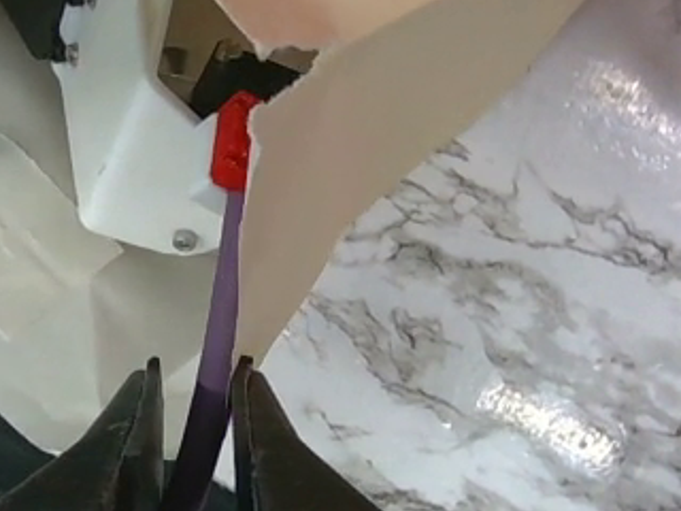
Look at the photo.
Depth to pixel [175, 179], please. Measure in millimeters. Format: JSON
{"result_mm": 190}

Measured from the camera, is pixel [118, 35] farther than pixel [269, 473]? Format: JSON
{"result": true}

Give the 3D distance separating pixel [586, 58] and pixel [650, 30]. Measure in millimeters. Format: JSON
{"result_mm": 27}

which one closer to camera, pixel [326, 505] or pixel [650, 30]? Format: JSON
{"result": "pixel [326, 505]"}

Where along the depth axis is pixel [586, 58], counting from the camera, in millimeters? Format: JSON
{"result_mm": 377}

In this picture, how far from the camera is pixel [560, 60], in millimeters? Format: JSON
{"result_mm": 379}

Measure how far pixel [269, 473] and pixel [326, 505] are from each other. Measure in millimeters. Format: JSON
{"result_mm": 11}

